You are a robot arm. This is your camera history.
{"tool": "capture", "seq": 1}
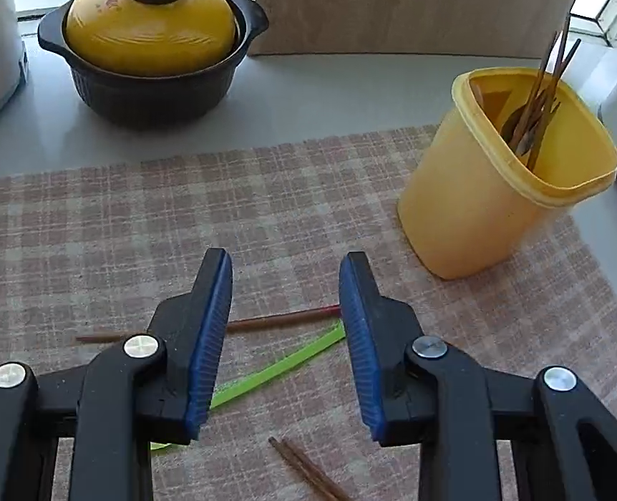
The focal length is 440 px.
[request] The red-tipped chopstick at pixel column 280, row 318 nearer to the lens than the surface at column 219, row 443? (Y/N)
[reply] N
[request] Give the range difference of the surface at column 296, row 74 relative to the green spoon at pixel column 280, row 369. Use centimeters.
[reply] The distance from the camera to the surface at column 296, row 74 exceeds that to the green spoon at pixel column 280, row 369 by 15.6 centimetres.
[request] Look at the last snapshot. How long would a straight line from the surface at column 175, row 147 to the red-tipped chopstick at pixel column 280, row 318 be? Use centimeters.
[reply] A straight line from the surface at column 175, row 147 to the red-tipped chopstick at pixel column 280, row 318 would be 17.0 centimetres long.
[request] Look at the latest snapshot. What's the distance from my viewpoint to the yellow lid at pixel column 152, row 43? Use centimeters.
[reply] The estimated depth of the yellow lid at pixel column 152, row 43 from the camera is 28.2 centimetres.
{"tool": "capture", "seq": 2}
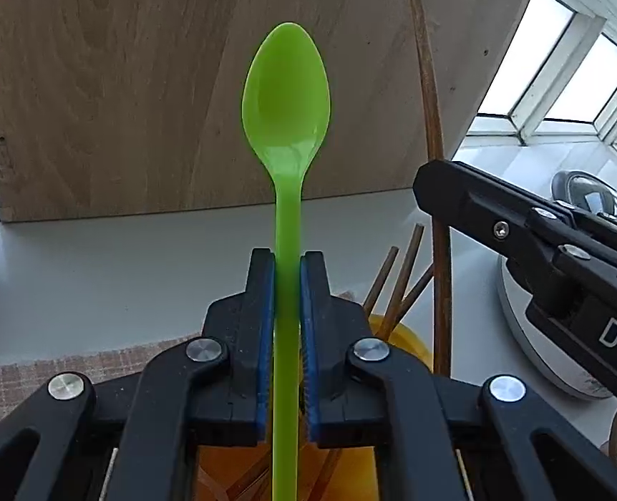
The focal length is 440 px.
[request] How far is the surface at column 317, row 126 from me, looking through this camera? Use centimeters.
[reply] The photo places the surface at column 317, row 126 at a depth of 13.5 centimetres.
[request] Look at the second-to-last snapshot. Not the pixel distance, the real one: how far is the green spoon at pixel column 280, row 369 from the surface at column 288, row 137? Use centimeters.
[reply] The green spoon at pixel column 280, row 369 and the surface at column 288, row 137 sit about 21.3 centimetres from each other.
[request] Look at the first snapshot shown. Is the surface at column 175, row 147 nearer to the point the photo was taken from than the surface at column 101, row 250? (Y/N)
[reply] N
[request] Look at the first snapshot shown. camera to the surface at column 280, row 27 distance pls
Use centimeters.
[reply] The distance between the lens and the surface at column 280, row 27 is 42.0 centimetres.
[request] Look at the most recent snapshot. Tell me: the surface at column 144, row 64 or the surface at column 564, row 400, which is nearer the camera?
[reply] The nearer to the camera, of the surface at column 144, row 64 and the surface at column 564, row 400, is the surface at column 144, row 64.
